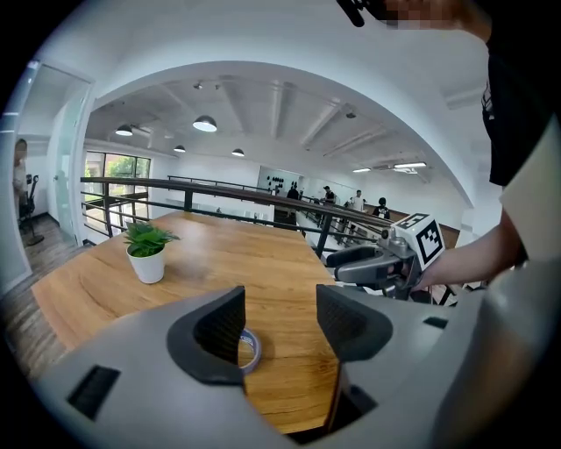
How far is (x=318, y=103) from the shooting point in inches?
108.49

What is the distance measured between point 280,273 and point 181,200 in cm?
725.3

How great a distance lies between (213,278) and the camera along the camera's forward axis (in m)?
0.37

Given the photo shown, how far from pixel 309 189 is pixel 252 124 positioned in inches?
150.09

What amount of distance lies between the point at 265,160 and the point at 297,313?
6.18 metres

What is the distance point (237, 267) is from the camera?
1.499 feet

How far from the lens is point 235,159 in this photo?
5.56 m

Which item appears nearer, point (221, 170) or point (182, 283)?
point (182, 283)

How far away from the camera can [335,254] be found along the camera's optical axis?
0.24 meters

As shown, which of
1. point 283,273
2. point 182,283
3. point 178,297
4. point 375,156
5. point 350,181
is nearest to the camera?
point 178,297

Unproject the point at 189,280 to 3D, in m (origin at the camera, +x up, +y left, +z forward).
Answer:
(-0.173, 0.275, 0.332)

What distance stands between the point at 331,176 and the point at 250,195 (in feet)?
19.24

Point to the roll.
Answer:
[249,348]

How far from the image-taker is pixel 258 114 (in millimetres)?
3840

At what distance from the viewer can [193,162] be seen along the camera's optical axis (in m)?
5.40

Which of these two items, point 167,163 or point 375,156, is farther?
point 167,163

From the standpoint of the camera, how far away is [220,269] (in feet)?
1.38

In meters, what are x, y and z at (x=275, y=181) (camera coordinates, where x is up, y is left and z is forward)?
(1.880, 0.267, 5.927)
